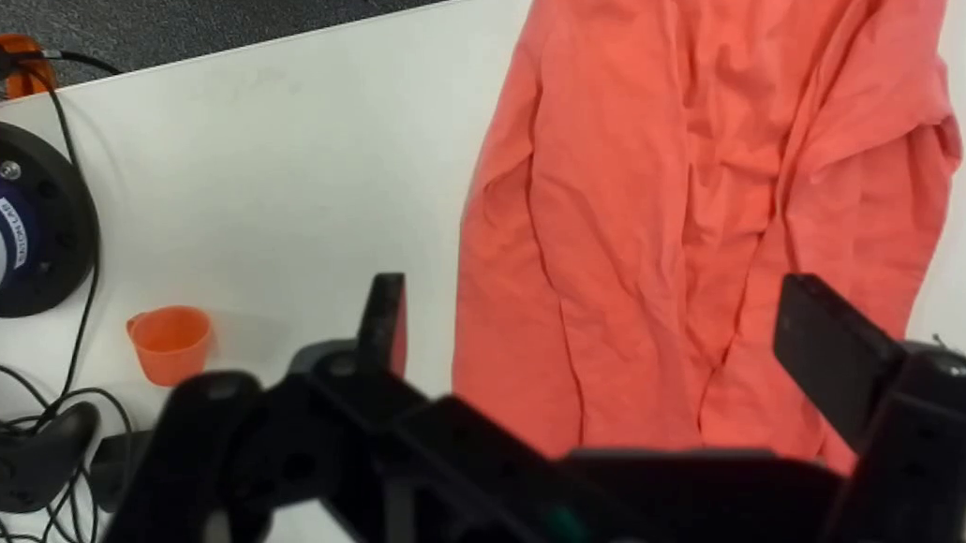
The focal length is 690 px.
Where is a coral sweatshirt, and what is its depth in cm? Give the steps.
Location: (716, 151)
Edge pixels: (486, 137), (952, 178)
Apparent size = sqrt((952 - 486)^2 + (178 - 137)^2) = 468 px
True size ≈ 34.4 cm
Depth = focal length * true size / apparent size = 690 * 34.4 / 468 = 50.7 cm
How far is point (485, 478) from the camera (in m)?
0.08
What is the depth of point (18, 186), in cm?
50.5
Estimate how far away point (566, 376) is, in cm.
57.5
